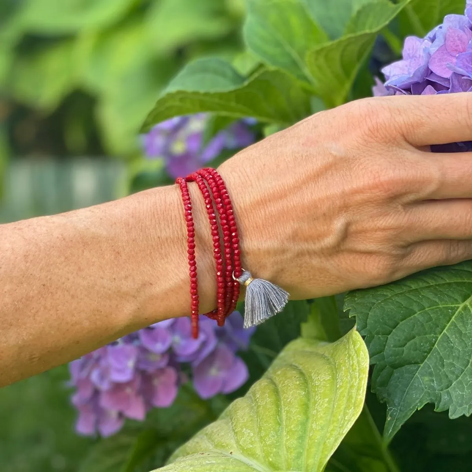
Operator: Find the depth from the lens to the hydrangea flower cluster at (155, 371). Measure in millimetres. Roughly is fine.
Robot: Approximately 513 millimetres.
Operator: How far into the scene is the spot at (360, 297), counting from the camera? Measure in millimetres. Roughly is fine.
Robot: Approximately 415 millimetres.
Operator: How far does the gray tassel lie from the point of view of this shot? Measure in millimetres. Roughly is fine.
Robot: Approximately 424 millimetres.
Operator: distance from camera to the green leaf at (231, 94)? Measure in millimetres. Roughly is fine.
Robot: Approximately 485 millimetres.
